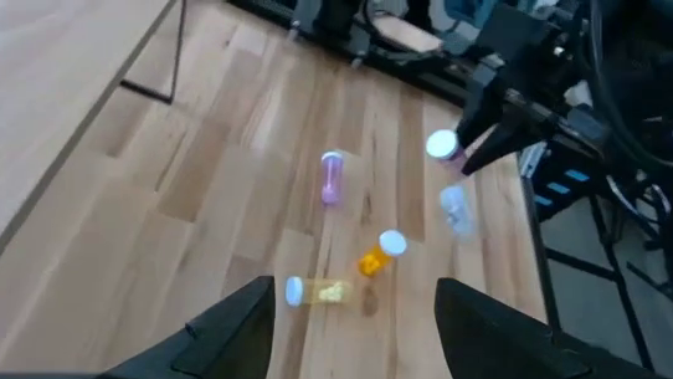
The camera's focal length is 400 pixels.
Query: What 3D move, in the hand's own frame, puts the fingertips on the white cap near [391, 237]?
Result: Right: 0.055 m, down: 0.094 m and forward: 0.283 m.
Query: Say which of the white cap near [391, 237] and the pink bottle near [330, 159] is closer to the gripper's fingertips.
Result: The white cap.
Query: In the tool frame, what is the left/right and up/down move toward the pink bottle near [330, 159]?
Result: Left: 0.006 m and down: 0.035 m.
